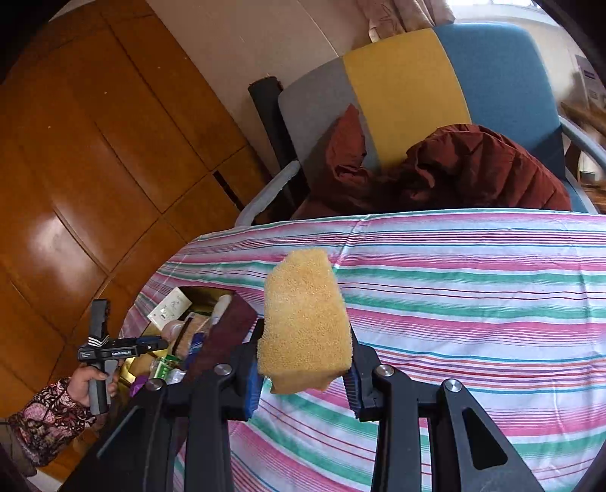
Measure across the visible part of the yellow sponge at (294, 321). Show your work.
Real span ≈ 3.6 cm
Edge pixels: (264, 324), (348, 318)
Span in the image = √((348 - 264)² + (324 - 318)²) = 84 px
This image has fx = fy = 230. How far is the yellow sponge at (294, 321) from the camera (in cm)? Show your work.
Depth = focal length × real span / span in the image = 230 × 3.6 / 84 = 9.9 cm
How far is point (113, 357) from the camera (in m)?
0.261
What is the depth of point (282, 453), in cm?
17.3
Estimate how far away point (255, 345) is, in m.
0.095
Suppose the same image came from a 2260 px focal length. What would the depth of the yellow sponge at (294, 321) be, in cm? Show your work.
Depth = focal length × real span / span in the image = 2260 × 3.6 / 84 = 96.9 cm
